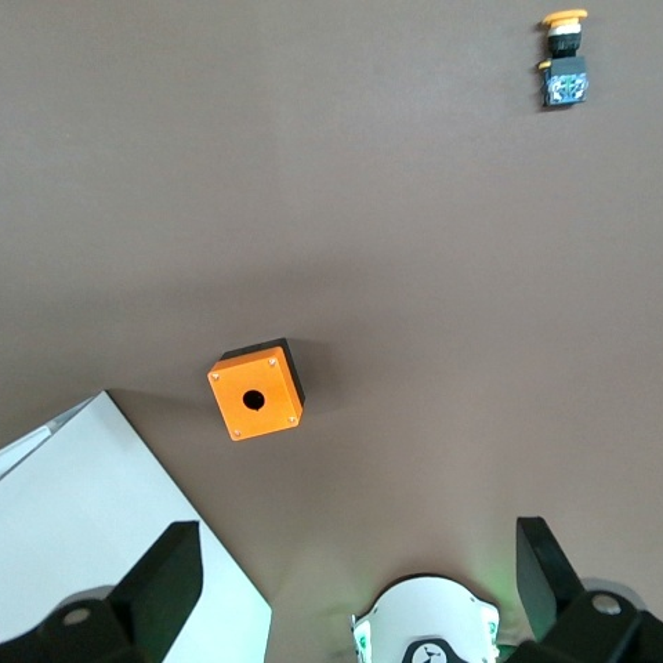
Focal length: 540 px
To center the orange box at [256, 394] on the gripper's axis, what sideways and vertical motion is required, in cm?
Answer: left 12.4; down 4.4
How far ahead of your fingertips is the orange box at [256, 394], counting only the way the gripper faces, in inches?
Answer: 14.6
